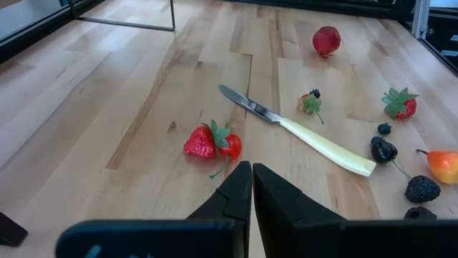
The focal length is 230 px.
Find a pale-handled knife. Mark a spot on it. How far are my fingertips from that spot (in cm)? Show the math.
Where the fingertips would meet: pixel (252, 171), depth ≈ 11.0 cm
Pale-handled knife: pixel (355, 163), depth ≈ 23.5 cm
Forward = object depth − fingertip depth = 23.5 − 11.0 = 12.5 cm
Right of the fingertips ≈ 11.6 cm
Down from the fingertips ≈ 1.4 cm
Distance = √(forward² + right² + down²) = √(12.5² + 11.6² + 1.4²) = 17.1 cm
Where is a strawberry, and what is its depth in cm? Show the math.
Position in the image: (399, 101)
Opposite edges: (399, 93), (400, 118)
Size in pixels = √((400 − 399)² + (118 − 93)²) = 25 px
True size ≈ 3.3 cm
Depth = focal length × true size ÷ size in pixels = 230 × 3.3 ÷ 25 = 30.4 cm
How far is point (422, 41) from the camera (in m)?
0.507
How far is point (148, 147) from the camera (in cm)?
24.4
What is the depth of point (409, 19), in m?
0.587
